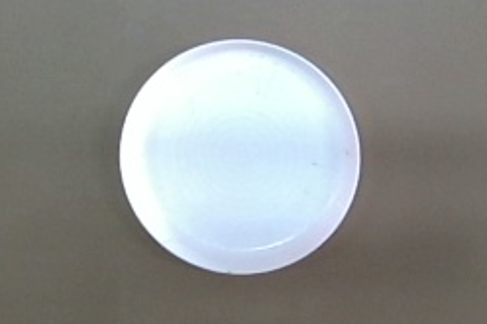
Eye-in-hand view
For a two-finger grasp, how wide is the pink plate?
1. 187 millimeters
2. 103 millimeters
1. 187 millimeters
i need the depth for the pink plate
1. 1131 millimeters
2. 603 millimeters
2. 603 millimeters
